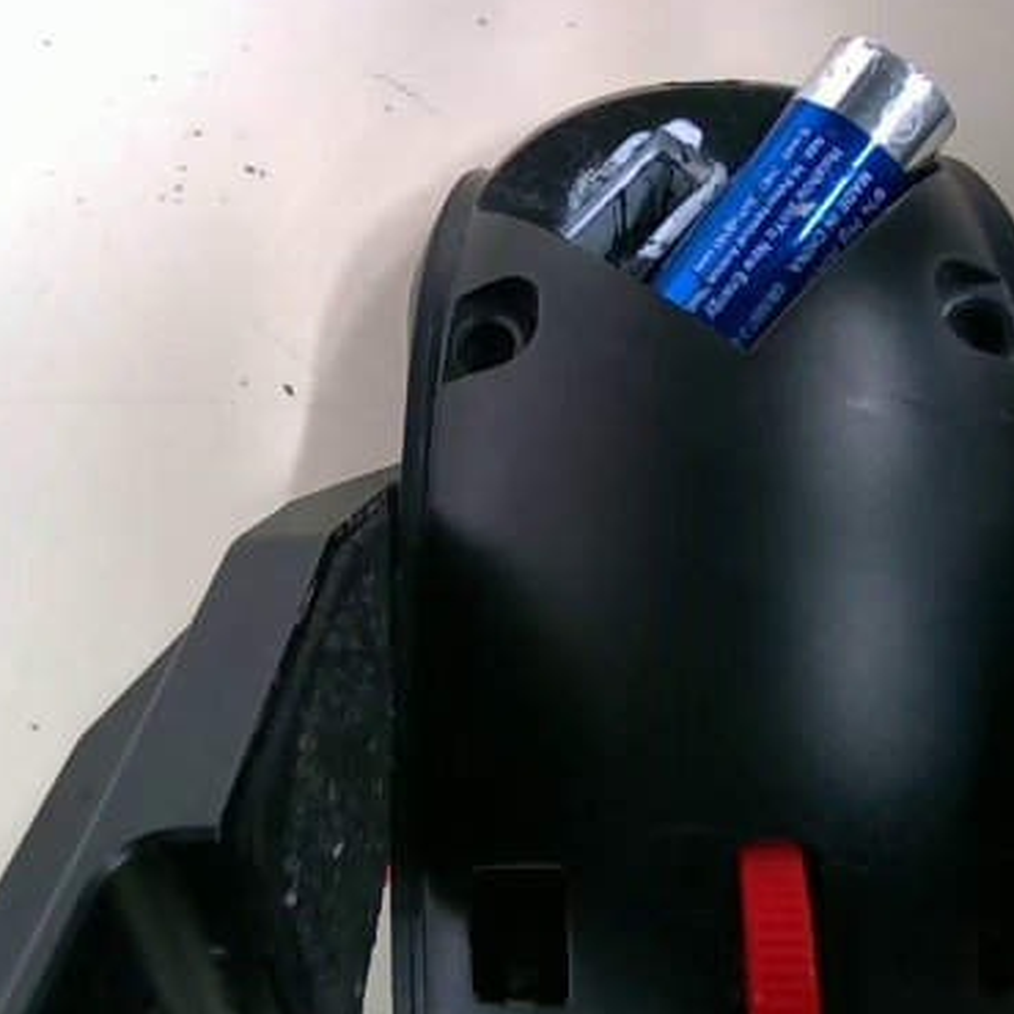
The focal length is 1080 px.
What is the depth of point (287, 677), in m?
0.062
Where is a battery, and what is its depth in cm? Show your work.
Position in the image: (866, 122)
Edge pixels: (755, 154), (856, 235)
Size in pixels = sqrt((856 - 755)^2 + (235 - 154)^2) = 129 px
True size ≈ 1.1 cm
Distance from the camera = focal length * true size / size in pixels = 1080 * 1.1 / 129 = 9.2 cm
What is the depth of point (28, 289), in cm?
12.0
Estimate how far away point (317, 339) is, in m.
0.117
